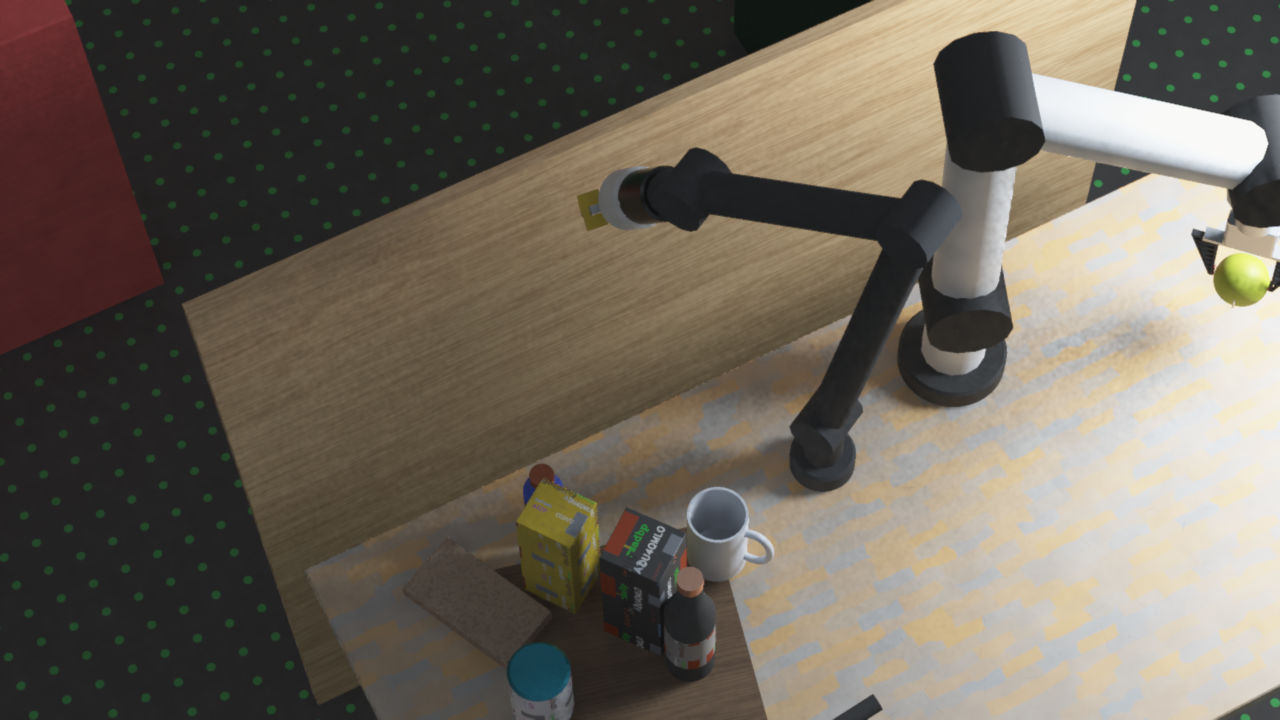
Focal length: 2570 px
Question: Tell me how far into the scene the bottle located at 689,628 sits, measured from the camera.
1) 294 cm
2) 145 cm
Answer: 1) 294 cm

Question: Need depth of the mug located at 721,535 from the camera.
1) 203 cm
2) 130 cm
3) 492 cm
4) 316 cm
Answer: 4) 316 cm

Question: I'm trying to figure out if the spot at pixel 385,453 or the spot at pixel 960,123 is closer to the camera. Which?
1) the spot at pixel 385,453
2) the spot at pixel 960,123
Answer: 2) the spot at pixel 960,123

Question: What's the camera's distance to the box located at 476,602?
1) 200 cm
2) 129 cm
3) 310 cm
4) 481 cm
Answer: 3) 310 cm

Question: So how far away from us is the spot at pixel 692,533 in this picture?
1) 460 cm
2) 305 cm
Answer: 2) 305 cm

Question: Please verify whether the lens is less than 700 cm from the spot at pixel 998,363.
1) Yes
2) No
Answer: 1) Yes

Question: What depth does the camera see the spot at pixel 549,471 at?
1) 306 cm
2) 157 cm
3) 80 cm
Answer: 1) 306 cm

